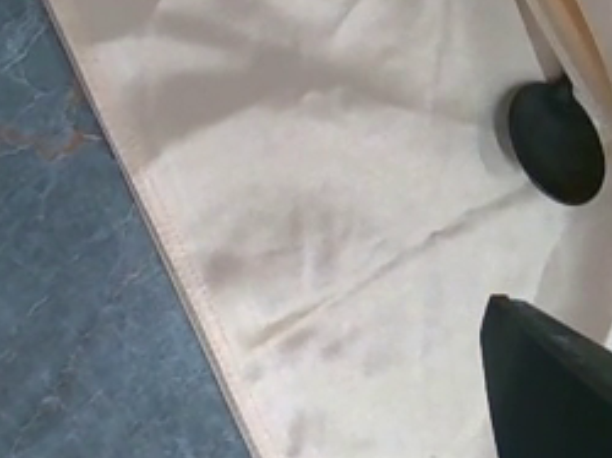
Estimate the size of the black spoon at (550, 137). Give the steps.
Physical size ≈ 5.3 cm
Opposite edges: (521, 87), (587, 201)
Size in the image = √((587 − 521)² + (201 − 87)²) = 132 px
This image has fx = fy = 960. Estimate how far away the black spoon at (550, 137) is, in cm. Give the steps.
Distance from the camera = focal length × physical size / size in the image = 960 × 5.3 / 132 = 38.5 cm
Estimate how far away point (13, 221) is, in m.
0.326
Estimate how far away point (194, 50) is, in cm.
34.3
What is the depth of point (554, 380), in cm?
11.8
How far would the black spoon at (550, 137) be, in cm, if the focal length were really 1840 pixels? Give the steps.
Distance from the camera = focal length × physical size / size in the image = 1840 × 5.3 / 132 = 73.9 cm
